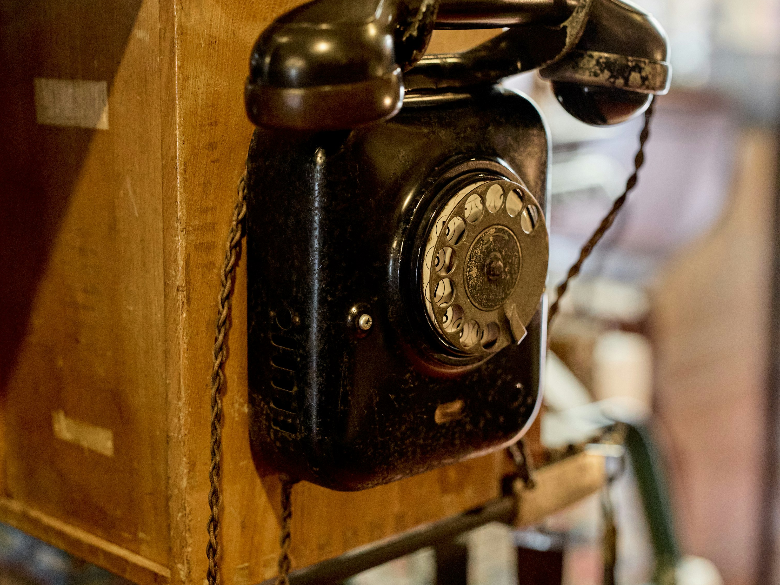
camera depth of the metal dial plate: 74.5 centimetres
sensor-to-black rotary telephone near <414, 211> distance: 71.9 centimetres
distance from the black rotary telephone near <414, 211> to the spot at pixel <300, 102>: 9.4 centimetres
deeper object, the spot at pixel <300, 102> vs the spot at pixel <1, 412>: the spot at pixel <1, 412>
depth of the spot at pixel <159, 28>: 72.4 centimetres
